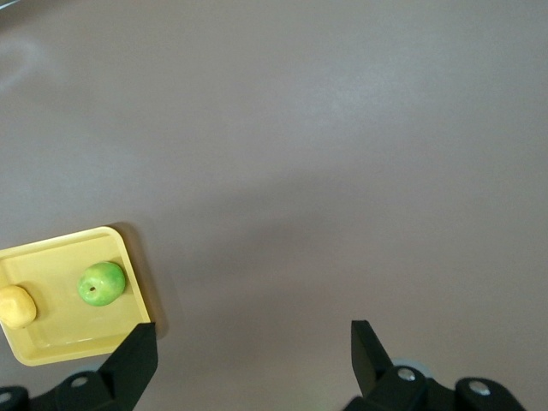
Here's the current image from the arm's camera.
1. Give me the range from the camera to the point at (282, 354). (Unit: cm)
Roughly 67.9 cm.
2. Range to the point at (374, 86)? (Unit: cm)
Roughly 55.5 cm.
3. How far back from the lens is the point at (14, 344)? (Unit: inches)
Roughly 28.2 in.
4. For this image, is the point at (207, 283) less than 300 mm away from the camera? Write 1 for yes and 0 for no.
0
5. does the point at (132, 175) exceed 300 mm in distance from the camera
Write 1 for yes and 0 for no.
1
